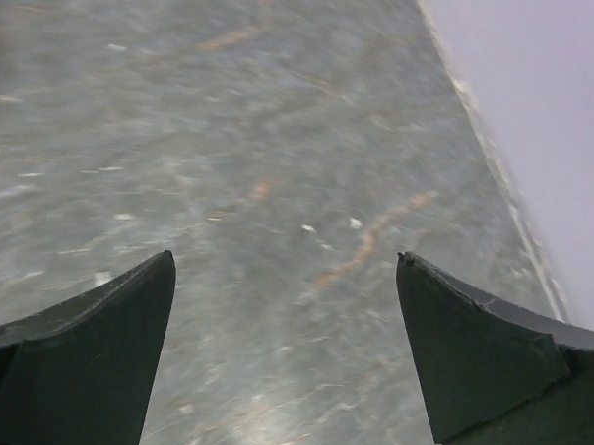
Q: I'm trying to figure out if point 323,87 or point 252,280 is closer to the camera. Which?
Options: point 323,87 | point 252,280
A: point 252,280
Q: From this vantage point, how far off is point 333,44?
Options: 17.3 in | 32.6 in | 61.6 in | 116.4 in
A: 17.3 in
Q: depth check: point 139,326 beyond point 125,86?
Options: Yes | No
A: No
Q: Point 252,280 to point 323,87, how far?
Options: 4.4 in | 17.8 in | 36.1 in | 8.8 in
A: 8.8 in
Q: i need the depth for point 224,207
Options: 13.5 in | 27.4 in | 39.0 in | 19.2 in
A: 13.5 in
